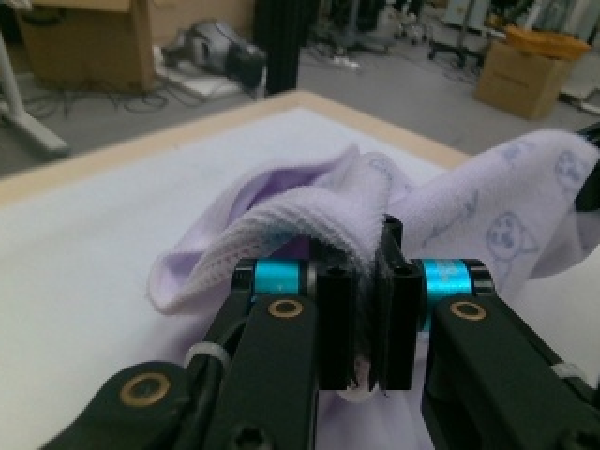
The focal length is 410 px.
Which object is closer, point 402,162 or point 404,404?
point 404,404

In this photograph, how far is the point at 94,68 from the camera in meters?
1.961

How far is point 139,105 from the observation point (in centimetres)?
195.9

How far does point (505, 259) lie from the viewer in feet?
0.544

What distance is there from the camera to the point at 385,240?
94mm

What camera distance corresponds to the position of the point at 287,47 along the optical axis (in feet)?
4.173

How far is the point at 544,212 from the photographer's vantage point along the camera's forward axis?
17.0 centimetres

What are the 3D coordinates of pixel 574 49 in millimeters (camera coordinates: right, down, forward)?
(1604, -1024, 2305)

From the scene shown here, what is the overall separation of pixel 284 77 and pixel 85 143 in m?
0.867

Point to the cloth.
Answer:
(327, 199)

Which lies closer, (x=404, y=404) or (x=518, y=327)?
(x=518, y=327)

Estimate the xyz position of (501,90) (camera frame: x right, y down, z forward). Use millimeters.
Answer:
(1268, -842, 2502)

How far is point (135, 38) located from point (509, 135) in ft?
6.507

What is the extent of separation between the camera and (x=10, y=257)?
0.898 feet

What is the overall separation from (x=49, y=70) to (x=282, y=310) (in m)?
2.343

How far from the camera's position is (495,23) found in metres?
3.807

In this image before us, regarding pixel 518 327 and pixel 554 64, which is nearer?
pixel 518 327

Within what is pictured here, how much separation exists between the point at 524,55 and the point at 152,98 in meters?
2.105
